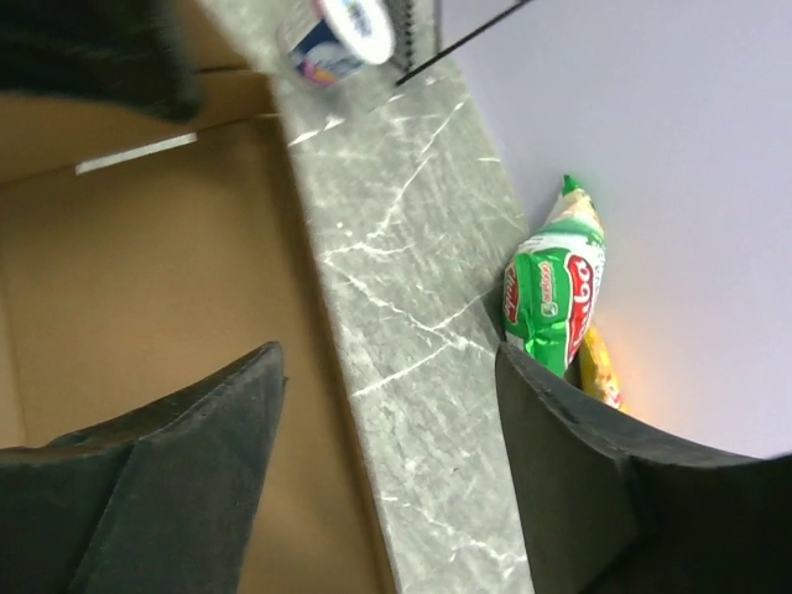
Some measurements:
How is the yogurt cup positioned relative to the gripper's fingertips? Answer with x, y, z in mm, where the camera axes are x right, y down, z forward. (-46, -192, 178)
